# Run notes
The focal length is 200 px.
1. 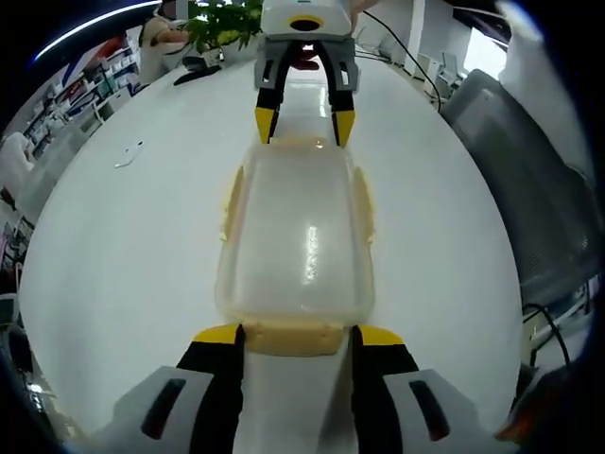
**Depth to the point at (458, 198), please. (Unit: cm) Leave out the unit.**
18.1

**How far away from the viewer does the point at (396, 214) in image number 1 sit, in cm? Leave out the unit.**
16.9

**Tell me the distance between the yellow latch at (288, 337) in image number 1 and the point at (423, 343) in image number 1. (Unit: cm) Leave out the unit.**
10.4

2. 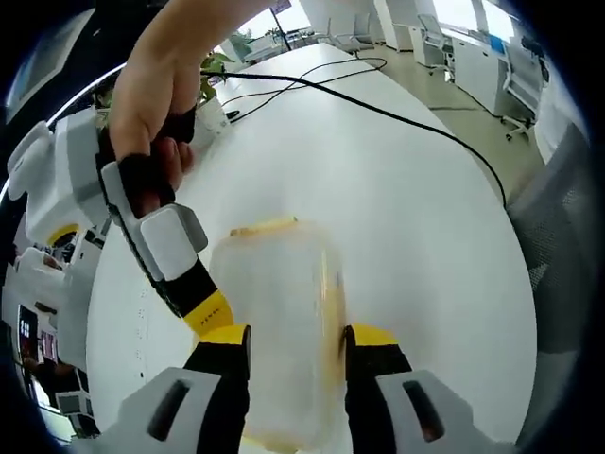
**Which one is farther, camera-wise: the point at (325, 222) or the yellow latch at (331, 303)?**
point at (325, 222)

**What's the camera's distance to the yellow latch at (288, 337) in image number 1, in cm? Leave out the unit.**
11.3

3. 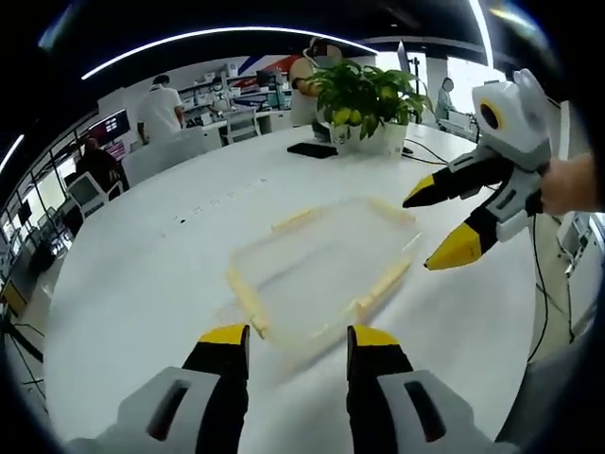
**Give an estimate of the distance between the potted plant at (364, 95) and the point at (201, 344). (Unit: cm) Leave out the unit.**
61.2

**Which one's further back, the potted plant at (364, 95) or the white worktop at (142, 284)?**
potted plant

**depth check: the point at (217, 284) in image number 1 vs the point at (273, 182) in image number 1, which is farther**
point at (273, 182) in image number 1

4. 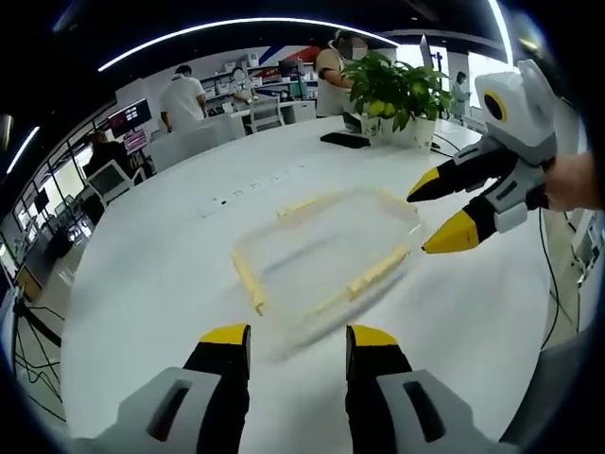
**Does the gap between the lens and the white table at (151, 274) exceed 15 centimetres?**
Yes

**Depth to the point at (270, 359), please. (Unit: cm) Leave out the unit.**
16.1

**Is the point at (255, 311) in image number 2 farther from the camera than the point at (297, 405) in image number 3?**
Yes

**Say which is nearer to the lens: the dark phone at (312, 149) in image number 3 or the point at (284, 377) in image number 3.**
point at (284, 377) in image number 3

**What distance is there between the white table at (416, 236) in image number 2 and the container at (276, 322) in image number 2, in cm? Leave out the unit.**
17.2

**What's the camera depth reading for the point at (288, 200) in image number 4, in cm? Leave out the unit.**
36.3

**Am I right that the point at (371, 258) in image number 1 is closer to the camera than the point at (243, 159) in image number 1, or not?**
Yes

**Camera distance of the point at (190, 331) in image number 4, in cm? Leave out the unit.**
18.6

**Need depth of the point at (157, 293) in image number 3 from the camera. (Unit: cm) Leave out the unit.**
22.0

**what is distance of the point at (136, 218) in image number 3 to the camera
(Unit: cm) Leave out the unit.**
40.1

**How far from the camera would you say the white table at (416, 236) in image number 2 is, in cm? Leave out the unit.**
18.4

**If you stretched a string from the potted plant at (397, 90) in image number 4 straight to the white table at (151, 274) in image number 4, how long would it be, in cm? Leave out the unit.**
72.3

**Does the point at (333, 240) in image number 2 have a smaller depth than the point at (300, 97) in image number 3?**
Yes

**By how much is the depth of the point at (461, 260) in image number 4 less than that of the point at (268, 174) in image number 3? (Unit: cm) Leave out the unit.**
28.0

